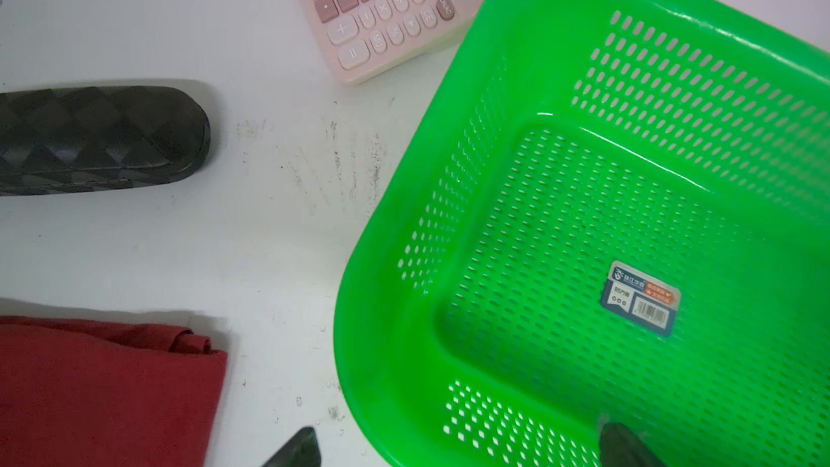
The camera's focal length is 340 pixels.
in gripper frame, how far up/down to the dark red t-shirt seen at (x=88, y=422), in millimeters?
Down 86 mm

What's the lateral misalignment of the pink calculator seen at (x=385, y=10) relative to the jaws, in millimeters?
Left 60 mm

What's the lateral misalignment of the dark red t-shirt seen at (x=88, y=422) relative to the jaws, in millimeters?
Left 219 mm

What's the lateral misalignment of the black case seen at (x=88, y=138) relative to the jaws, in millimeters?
Left 230 mm

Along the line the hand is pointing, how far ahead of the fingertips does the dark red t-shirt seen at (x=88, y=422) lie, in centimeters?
Approximately 7 cm

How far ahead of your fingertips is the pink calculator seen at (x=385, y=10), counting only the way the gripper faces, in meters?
Approximately 0.24 m

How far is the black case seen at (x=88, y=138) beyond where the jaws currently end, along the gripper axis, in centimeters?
Approximately 15 cm

